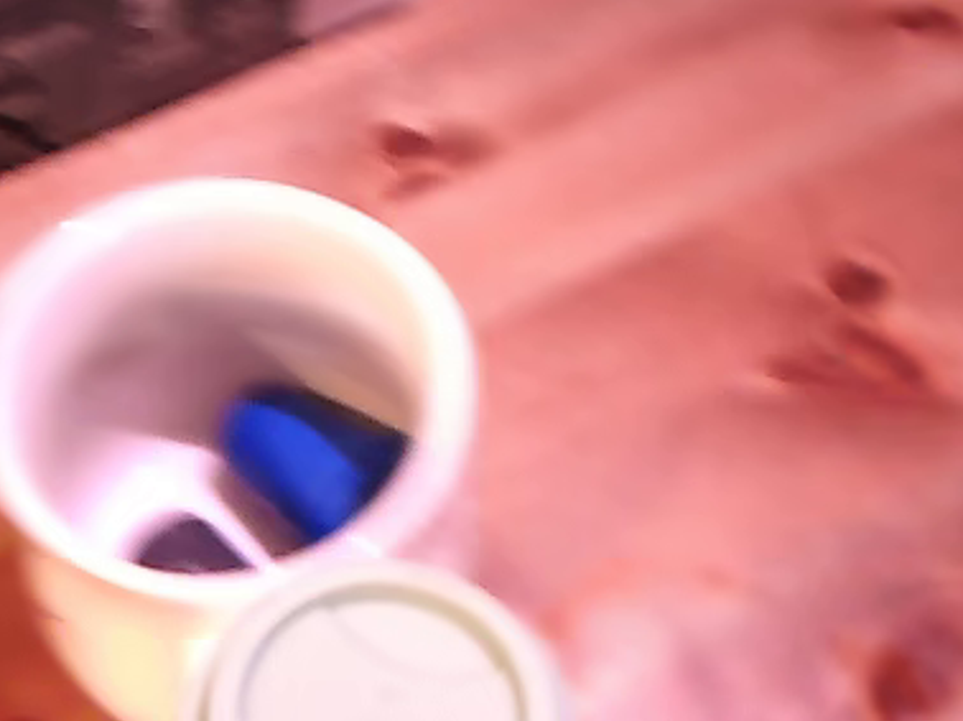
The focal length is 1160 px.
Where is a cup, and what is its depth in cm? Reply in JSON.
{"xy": [182, 294], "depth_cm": 22.9}
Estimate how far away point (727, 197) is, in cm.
32.5
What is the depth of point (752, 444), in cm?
29.1
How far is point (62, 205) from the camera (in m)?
0.328
